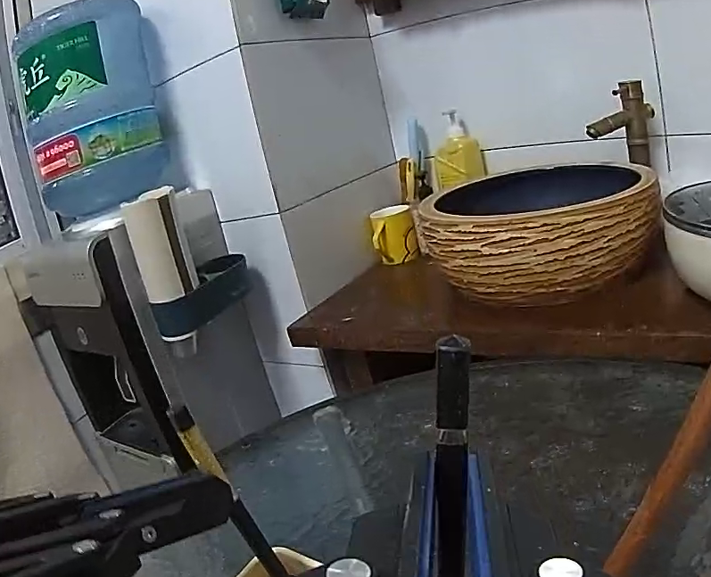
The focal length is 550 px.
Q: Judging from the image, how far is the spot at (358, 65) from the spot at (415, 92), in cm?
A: About 13.8 centimeters apart.
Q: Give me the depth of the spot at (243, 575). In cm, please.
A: Its depth is about 21.3 centimeters.
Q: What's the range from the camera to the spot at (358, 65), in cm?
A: Approximately 111.2 centimeters.
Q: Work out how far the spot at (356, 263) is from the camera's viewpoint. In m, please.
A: Looks like 1.103 meters.
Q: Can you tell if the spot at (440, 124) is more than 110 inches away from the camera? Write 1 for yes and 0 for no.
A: 0
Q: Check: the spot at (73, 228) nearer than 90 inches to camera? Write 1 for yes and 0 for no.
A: 1
